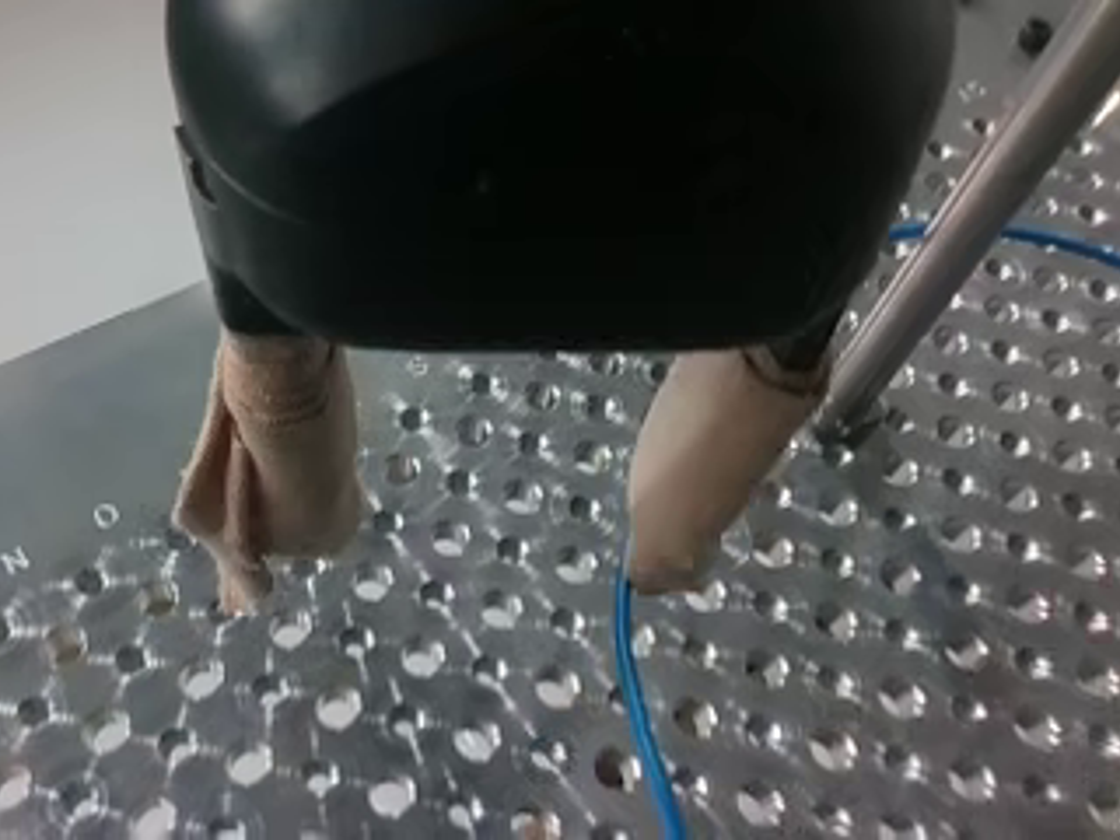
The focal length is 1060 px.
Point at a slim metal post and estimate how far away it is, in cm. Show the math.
Location: (971, 201)
Edge pixels: (956, 187), (1007, 224)
Apparent span = sqrt((1007 - 956)^2 + (224 - 187)^2) = 63 px
Physical span: about 1.1 cm
Distance = focal length * physical span / apparent span = 1060 * 1.1 / 63 = 18.5 cm
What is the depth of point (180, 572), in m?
0.227
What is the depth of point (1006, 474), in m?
0.255
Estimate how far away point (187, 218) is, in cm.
27.9
